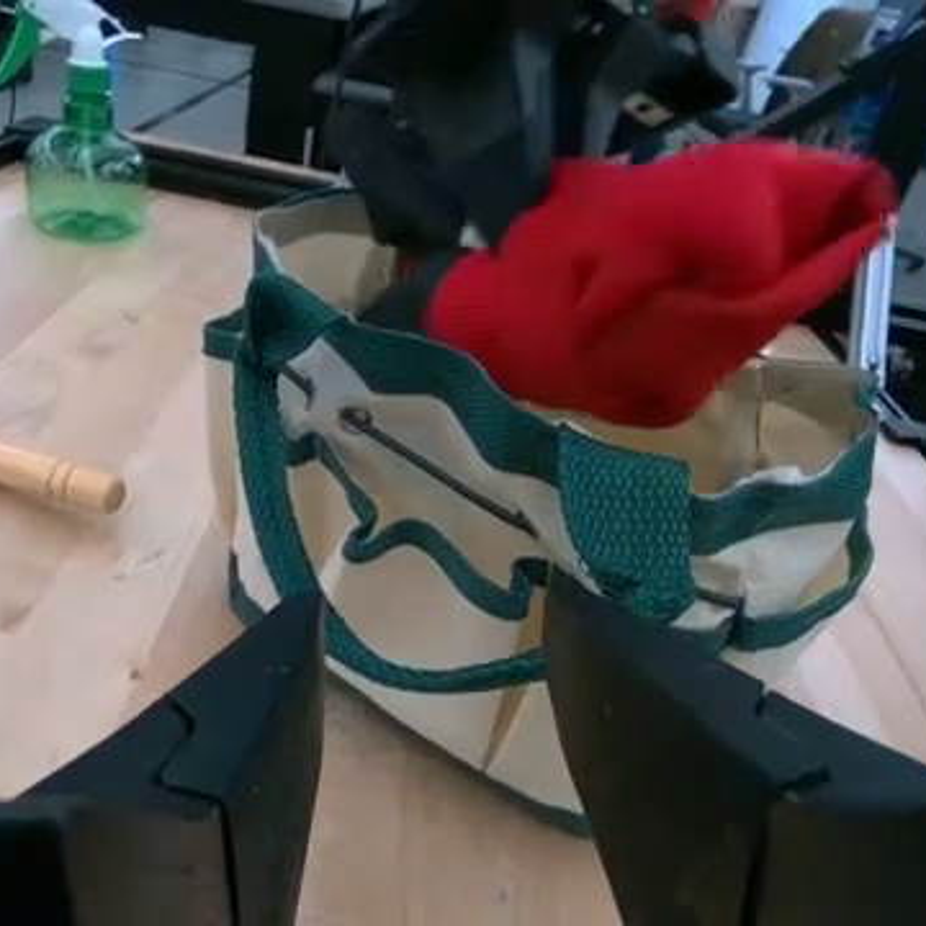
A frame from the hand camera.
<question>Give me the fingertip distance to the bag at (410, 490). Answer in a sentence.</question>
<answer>It measures 6.5cm.</answer>
